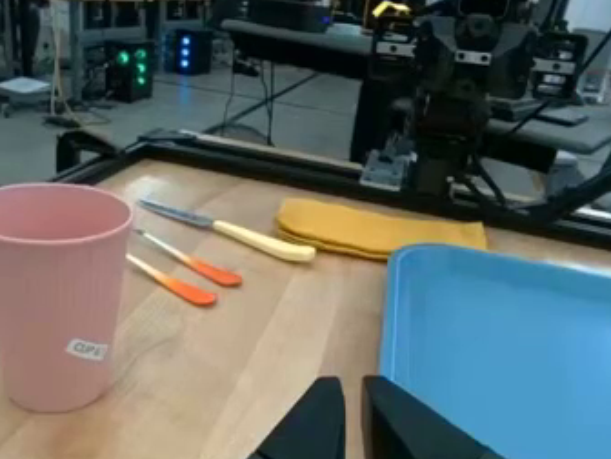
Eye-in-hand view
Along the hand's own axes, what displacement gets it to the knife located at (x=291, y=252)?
left: 1.1 cm; down: 9.5 cm; forward: 42.4 cm

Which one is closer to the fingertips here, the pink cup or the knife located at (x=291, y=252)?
the pink cup

